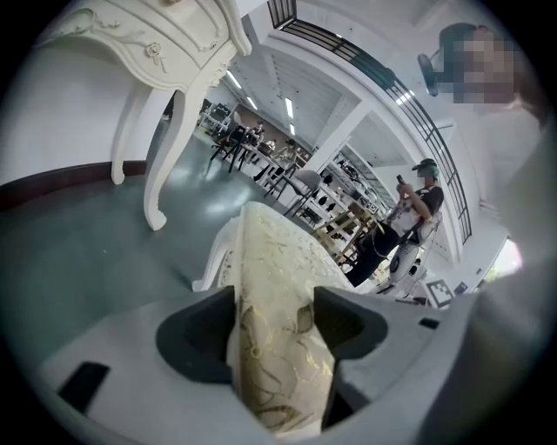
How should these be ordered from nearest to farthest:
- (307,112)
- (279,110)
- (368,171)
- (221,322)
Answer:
(221,322), (368,171), (307,112), (279,110)

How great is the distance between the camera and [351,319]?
0.062 m

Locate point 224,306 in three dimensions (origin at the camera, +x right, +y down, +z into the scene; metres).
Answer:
(-0.039, 0.062, 0.083)

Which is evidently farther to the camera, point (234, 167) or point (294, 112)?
point (294, 112)

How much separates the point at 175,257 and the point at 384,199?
10.871 feet

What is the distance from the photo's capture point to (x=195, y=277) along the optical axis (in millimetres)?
434

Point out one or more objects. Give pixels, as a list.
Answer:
- standing person [410, 216]

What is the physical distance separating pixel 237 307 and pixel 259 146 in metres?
3.086

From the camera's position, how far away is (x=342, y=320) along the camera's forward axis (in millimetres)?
69

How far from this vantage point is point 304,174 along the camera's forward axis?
1976mm

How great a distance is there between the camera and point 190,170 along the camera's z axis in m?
1.035

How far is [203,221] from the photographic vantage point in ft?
2.293

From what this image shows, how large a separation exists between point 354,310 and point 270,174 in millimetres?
2995

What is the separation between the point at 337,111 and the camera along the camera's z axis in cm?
231.1

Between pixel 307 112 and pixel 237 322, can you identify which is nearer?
pixel 237 322

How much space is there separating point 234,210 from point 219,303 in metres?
1.015

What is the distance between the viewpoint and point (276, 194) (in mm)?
2313

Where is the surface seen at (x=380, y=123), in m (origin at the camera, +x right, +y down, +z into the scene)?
(1.857, -1.780, 1.665)
